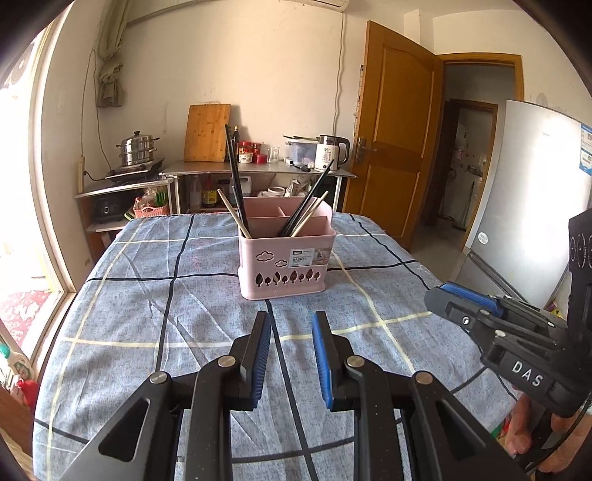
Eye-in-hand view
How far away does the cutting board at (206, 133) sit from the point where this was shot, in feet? Seen from the camera, the cutting board at (206, 133) lies at a depth of 4.4 feet.
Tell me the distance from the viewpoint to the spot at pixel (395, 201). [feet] The range from the camera to the spot at pixel (395, 201) is 5.5 feet.
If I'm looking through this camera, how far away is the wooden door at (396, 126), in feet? The z-distance from the camera to the wooden door at (396, 126) is 4.3 feet.
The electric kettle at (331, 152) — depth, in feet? The distance from the camera to the electric kettle at (331, 152) is 4.1 feet.
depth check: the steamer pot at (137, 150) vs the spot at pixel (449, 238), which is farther Given the steamer pot at (137, 150) and the spot at pixel (449, 238), the farther one from the lens is the spot at pixel (449, 238).
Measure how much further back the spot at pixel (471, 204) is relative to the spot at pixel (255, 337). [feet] Relative to the camera, the spot at pixel (471, 204) is deeper than the spot at pixel (255, 337) by 9.4 feet.
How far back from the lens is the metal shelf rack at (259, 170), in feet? The range from the camera to the metal shelf rack at (259, 170) is 4.0 feet.
